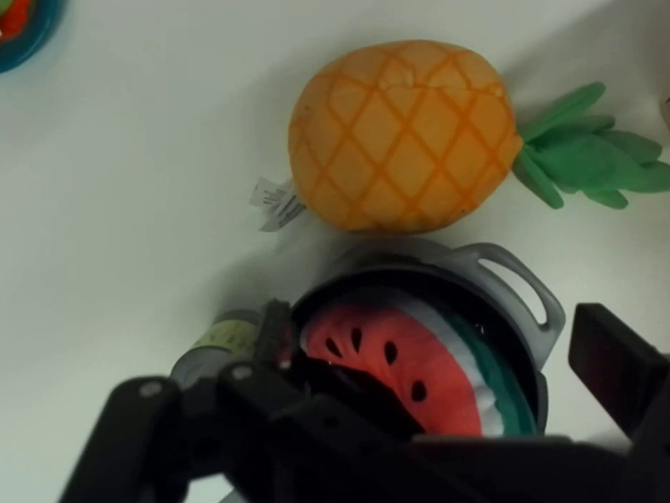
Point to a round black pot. 485,279
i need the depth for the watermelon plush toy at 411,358 21.4 cm
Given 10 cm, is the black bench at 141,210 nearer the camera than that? I don't see any black bench in this image.
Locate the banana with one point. This photo doesn't show any banana.
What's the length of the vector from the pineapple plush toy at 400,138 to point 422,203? 2.9 cm
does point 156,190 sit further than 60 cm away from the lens no
